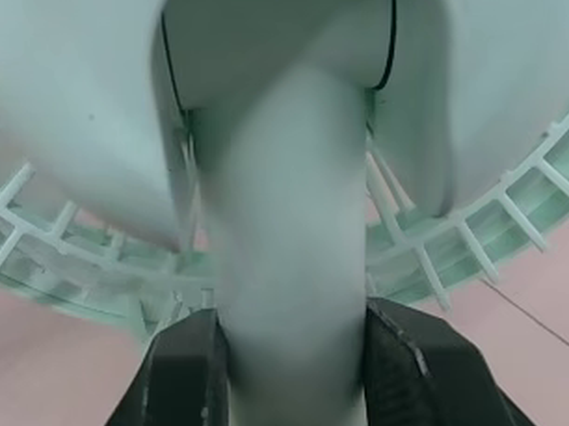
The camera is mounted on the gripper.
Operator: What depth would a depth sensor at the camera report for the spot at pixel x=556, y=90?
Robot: 2.6 inches
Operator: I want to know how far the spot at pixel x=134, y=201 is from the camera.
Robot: 2.4 inches
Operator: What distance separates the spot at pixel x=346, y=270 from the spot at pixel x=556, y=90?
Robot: 1.1 inches
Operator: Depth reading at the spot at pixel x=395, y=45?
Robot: 2.7 inches
